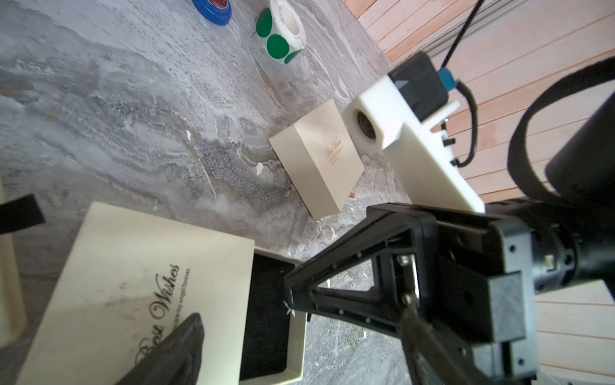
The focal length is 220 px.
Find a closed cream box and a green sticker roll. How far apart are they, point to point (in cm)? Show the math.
Closed cream box: at (320, 160), depth ~ 20.4 cm
Green sticker roll: at (283, 33), depth ~ 22.0 cm
Difference across the image ~ 13.0 cm
Depth difference = 22.0 - 20.4 = 1.6 cm
Straight-line distance = sqrt(difference across the image**2 + depth difference**2) = sqrt(13.0**2 + 1.6**2) = 13.1 cm
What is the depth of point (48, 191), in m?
0.101
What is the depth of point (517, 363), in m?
0.086
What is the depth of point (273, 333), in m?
0.152
